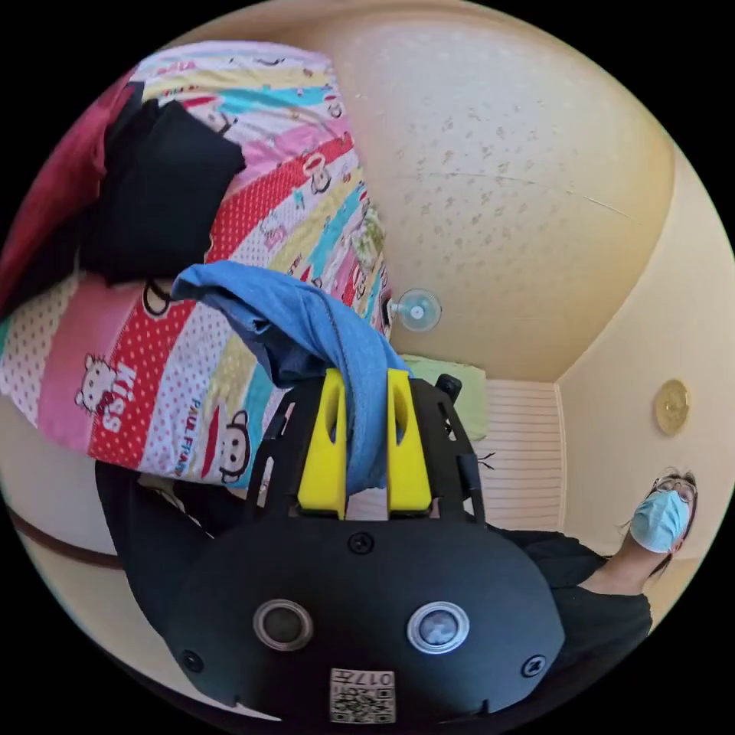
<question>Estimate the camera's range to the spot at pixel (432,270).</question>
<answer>151.3 cm</answer>
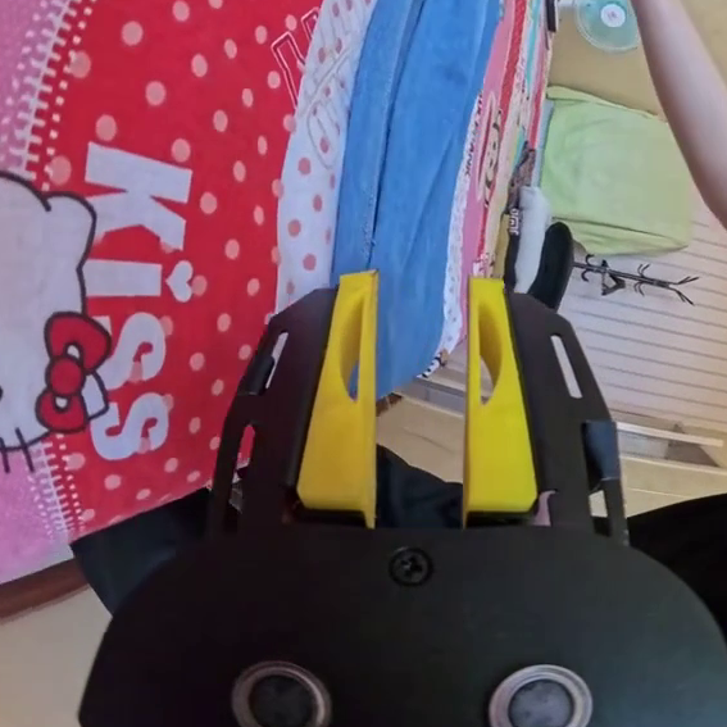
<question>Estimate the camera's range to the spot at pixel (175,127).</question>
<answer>12.5 cm</answer>
